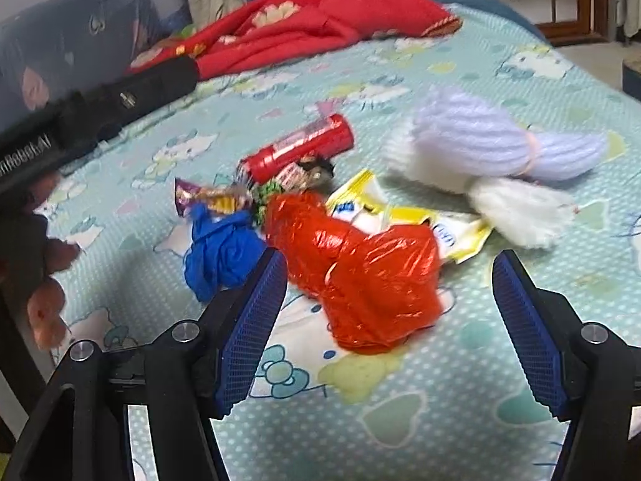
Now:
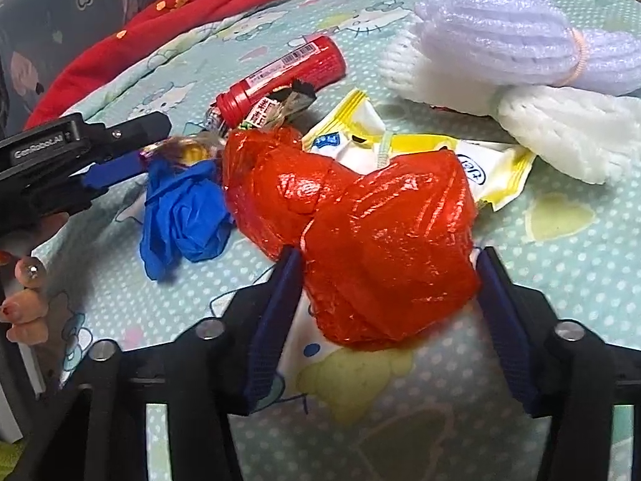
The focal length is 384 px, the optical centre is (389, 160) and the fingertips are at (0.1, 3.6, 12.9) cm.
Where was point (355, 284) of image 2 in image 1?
[362, 306]
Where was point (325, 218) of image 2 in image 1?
[345, 262]
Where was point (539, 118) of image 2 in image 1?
[495, 202]
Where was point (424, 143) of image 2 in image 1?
[413, 215]
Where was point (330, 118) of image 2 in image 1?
[345, 189]
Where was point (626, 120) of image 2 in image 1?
[554, 207]
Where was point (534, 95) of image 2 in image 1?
[494, 184]
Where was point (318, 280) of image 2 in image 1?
[336, 303]
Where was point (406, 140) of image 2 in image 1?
[402, 211]
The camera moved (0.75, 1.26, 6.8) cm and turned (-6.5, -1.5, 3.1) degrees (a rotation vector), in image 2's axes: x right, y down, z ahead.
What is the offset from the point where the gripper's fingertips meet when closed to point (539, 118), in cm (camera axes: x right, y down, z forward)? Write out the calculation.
Same point in image 1: (495, 202)
Lens distortion: too large to triangulate
Depth ≈ 14.1 cm
Right of the camera ≈ 5.8 cm
Down from the camera ≈ -1.6 cm
From the fingertips = (right, down, depth) - fingertips = (5.8, -1.6, 14.1) - (0.1, 3.6, 12.9) = (5.7, -5.2, 1.2) cm
Between the fingers? no
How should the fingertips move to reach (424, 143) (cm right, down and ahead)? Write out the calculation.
Same point in image 1: (413, 215)
Lens distortion: small
Corrected for the turn = (413, 215) rotated by (6.5, 1.5, -3.1) degrees = (425, 170)
Shift in y = 170 - 143 = 27 px
Pixels from centre = 170 - 160 = 10 px
Depth = (focal length · move down - pixels from centre · move ahead) / shift = (384 · 1.26 - 10 · 6.8) / 27 = (483.84 - 68) / 27 = 415.84 / 27 = 15.4 cm
Right of the camera = (x - centre x) · depth / focal length = (424 - 389) · 15.4 / 384 = 1.4 cm
Down from the camera = (y - centre y) · depth / focal length = (143 - 160) · 15.4 / 384 = -0.7 cm
From the fingertips = (right, down, depth) - fingertips = (1.4, -0.7, 15.4) - (0.1, 3.6, 12.9) = (1.3, -4.3, 2.5) cm
Between the fingers? no
